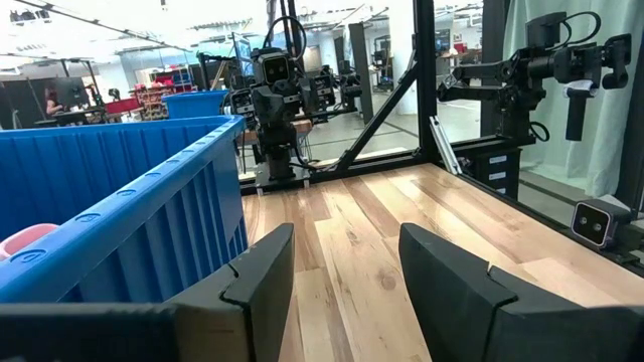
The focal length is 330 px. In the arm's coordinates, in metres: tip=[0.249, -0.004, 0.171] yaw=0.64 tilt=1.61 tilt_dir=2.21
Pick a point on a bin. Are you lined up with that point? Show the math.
Bin: pixel (128, 235)
Spot straight below the gripper: below the image
Gap right in the image ≈ -0.108 m
Gap up in the image ≈ 0.044 m
Image right, in the arm's axes = (cos(yaw), sin(yaw)) = (cos(0.64), sin(0.64)) = (0.802, 0.597)
Image up, in the arm's axes = (-sin(yaw), cos(yaw)) = (-0.597, 0.802)
Move = gap right · image right + gap up · image up = -0.108 · (0.802, 0.597) + 0.044 · (-0.597, 0.802) = (-0.113, -0.029) m
Goal = tip + move = (0.249, -0.004) + (-0.113, -0.029) = (0.136, -0.033) m
Distance to move = √((-0.113)² + (-0.029)²) = 0.117 m
Lined up (within 0.02 m)? 0.117 ≥ 0.02, so no
